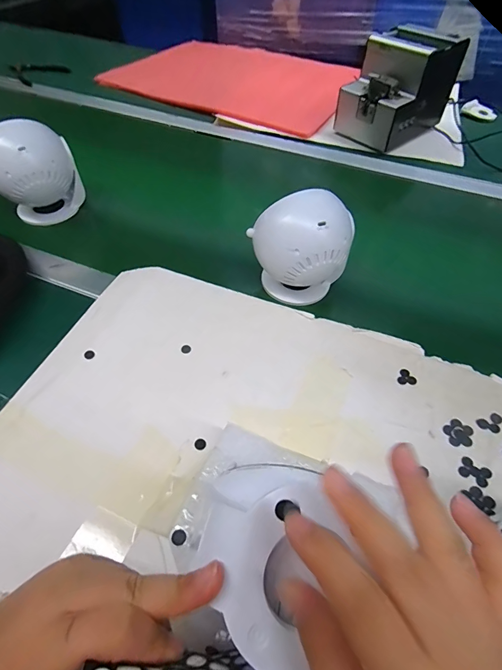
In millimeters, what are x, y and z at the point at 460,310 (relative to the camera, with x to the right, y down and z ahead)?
(698, -82, 1221)

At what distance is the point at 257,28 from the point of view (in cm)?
95.5

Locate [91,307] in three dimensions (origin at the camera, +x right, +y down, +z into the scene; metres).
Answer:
(-0.187, -0.032, 0.430)

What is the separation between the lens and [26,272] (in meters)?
0.457

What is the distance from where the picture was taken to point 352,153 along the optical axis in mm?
682

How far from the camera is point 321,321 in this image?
421 millimetres

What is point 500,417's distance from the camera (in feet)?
1.158

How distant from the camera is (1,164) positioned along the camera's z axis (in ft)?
1.483

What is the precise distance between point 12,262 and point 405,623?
20.14 inches

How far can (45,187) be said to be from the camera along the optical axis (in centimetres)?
49.3

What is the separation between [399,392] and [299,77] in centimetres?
87.8

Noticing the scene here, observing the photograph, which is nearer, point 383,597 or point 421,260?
point 383,597

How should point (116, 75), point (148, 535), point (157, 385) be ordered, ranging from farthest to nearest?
1. point (116, 75)
2. point (157, 385)
3. point (148, 535)

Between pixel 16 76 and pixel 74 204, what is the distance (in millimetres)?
589

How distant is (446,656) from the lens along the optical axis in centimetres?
12.7

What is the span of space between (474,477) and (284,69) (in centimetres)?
101.7

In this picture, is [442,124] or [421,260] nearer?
[442,124]

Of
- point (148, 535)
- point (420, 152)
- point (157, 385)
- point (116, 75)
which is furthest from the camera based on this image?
point (116, 75)

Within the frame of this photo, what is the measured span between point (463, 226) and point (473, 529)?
1.196m

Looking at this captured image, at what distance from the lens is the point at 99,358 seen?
1.282 ft

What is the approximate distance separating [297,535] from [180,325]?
299mm

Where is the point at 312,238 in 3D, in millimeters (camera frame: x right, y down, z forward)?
(61, -97, 366)

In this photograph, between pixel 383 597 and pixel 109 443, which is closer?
pixel 383 597
